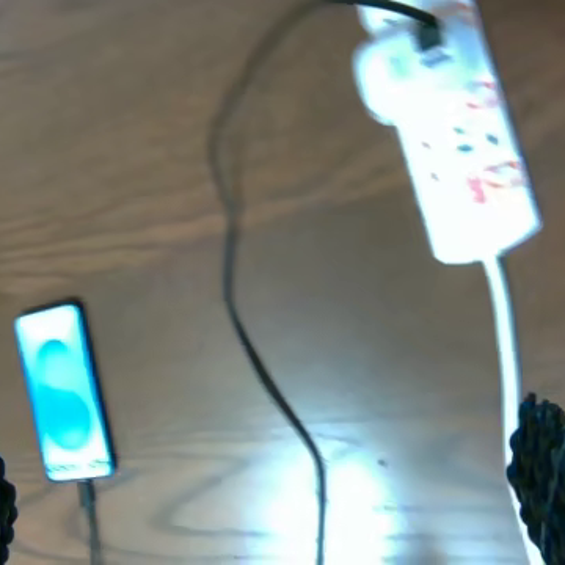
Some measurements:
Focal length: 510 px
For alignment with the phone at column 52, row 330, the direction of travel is left.
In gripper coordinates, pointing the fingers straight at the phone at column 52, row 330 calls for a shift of 17.5 cm left and 16.3 cm down.
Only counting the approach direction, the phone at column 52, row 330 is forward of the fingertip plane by 33.0 cm.
